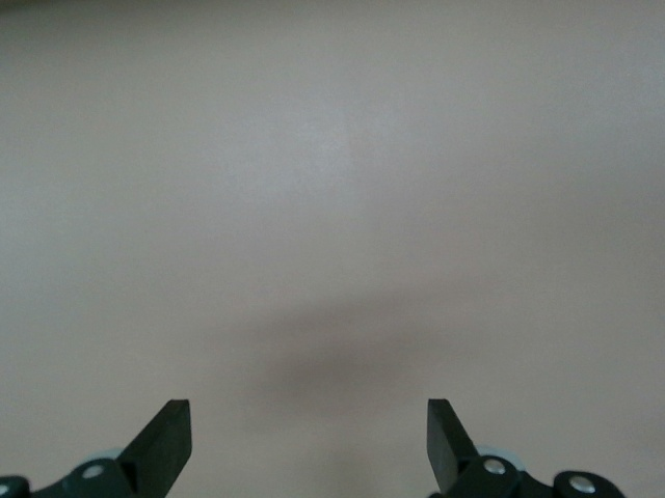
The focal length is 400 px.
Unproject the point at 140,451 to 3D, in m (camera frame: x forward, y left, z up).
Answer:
(0.116, 0.057, -0.058)

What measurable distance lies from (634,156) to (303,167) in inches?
18.98

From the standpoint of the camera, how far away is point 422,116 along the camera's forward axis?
1.884 ft

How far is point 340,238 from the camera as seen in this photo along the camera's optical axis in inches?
23.33

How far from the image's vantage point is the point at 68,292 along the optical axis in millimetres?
599

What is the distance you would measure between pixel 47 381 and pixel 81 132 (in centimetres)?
38.1

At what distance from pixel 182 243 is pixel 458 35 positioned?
19.49 inches

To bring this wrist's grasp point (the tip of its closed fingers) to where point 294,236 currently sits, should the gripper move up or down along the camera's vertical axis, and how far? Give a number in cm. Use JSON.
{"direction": "up", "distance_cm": 8.8}

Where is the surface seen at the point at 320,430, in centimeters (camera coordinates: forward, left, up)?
(62.5, 2.4, -27.5)

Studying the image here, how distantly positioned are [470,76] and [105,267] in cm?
60.0

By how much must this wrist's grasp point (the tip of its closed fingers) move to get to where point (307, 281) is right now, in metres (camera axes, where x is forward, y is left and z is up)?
(0.435, 0.032, 0.020)

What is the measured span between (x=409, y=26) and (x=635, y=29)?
31.8 centimetres

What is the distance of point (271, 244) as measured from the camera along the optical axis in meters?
0.593

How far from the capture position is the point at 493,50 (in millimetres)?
565

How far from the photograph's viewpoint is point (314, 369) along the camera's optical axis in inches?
24.18

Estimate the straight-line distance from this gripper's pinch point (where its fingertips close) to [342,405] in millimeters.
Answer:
488

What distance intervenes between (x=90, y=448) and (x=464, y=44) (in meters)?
0.829

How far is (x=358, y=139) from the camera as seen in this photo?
0.577 metres

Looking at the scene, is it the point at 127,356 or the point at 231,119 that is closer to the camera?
the point at 231,119

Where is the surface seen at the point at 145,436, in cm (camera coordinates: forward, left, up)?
(12.1, 5.8, -5.6)

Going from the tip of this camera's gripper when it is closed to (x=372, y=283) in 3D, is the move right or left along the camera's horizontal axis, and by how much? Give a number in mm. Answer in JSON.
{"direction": "right", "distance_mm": 65}

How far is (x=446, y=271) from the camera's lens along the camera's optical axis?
59.9 cm

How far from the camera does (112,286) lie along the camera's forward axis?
598 mm
